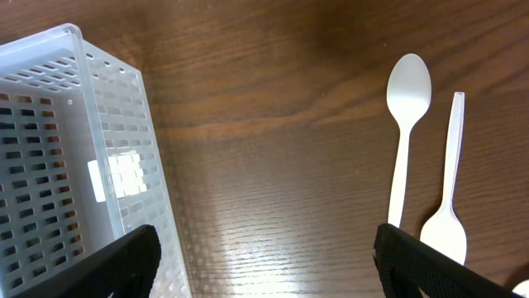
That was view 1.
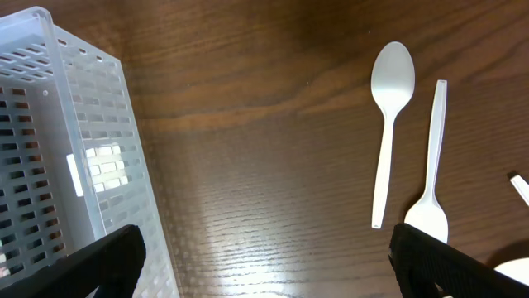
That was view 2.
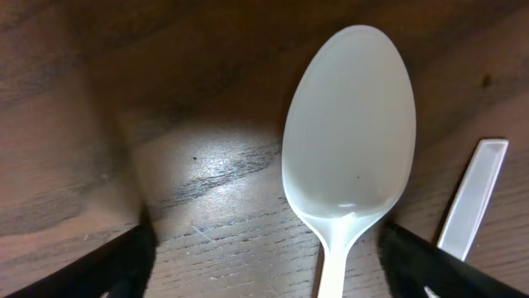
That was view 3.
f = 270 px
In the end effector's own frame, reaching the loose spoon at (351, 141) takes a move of 1.0 inches to the right, 1.6 inches up and 0.0 inches back.
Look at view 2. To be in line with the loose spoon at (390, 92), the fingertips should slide 4.4 inches to the right.
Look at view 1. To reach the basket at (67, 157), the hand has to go left.
